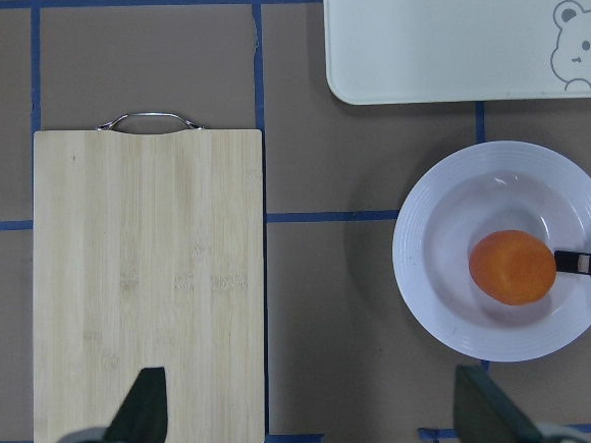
Input: For alignment with the plate located at column 494, row 186, how should the TCP move across and up or down in its own frame (cm)? Answer in a sentence.
Output: Aligning the claw with the plate located at column 494, row 186 in the end effector's frame takes 22.2cm to the right and 4.3cm up.
Input: Tell me whether the jaws would still fall short of the plate located at column 494, row 186 once pushed 70cm along their axis.
Output: no
